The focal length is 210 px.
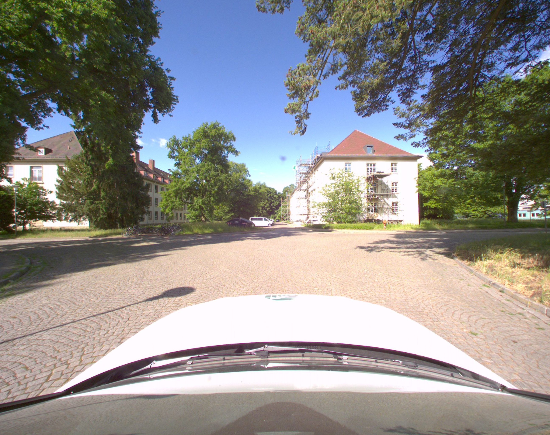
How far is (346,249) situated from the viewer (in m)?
10.2

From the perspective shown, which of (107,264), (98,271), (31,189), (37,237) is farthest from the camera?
(31,189)

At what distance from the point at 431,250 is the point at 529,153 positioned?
617 centimetres

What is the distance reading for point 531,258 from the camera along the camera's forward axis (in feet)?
17.9

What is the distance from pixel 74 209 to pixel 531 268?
3611 cm

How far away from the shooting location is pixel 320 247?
438 inches

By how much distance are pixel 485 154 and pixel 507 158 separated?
45 centimetres

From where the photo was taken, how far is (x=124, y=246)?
1316 centimetres

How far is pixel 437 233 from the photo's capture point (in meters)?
19.2

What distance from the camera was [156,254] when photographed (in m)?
9.75

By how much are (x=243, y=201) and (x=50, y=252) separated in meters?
47.6

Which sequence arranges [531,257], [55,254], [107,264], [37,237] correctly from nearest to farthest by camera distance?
[531,257], [107,264], [55,254], [37,237]

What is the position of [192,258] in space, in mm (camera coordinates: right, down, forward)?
(-3504, 1702, 8390)

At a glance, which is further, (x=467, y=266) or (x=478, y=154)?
(x=467, y=266)

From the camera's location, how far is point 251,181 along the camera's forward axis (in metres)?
69.0

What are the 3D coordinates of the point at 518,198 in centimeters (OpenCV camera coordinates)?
(2739, -198, 2354)

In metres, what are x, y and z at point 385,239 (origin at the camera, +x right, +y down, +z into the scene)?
(7.56, 1.62, 14.55)

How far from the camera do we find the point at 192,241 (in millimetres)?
15517

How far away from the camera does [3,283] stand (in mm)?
5562

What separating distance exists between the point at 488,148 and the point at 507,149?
451mm

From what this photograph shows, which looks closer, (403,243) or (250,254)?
(250,254)

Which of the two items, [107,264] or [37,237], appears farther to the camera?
[37,237]

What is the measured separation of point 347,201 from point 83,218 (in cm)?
3693
